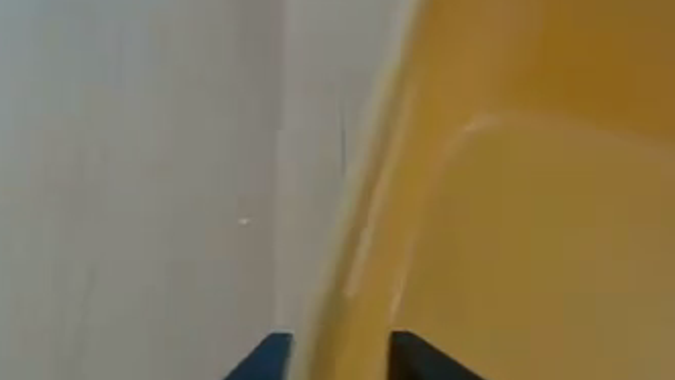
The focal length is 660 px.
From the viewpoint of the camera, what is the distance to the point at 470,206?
0.16m

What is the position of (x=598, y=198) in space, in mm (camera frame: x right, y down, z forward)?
(64, 2, 169)

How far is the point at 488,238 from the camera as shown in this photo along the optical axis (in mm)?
160

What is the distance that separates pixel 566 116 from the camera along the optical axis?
0.571 feet

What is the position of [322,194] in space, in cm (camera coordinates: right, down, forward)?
(-0.5, 0.1, 17.8)

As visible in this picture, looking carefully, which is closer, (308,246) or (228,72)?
(308,246)

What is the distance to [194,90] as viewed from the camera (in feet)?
0.62

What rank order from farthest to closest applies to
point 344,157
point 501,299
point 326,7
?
point 326,7 → point 344,157 → point 501,299

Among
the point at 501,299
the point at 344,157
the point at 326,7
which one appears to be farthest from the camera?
the point at 326,7

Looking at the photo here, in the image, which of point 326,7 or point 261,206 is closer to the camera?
point 261,206

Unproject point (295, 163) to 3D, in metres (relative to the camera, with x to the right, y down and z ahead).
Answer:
(-0.012, -0.007, 0.181)

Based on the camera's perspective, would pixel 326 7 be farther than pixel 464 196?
Yes

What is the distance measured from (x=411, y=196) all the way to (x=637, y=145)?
0.06 m

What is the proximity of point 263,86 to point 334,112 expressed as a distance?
0.02m

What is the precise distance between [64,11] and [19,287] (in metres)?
0.09

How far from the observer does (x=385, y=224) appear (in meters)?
0.15

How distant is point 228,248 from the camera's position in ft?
0.55

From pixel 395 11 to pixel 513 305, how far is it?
9.7 cm

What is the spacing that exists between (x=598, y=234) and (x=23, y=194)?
0.15m

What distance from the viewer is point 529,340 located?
6.02 inches

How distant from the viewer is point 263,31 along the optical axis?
198mm

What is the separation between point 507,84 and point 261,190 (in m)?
0.07

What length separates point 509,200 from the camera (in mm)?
165
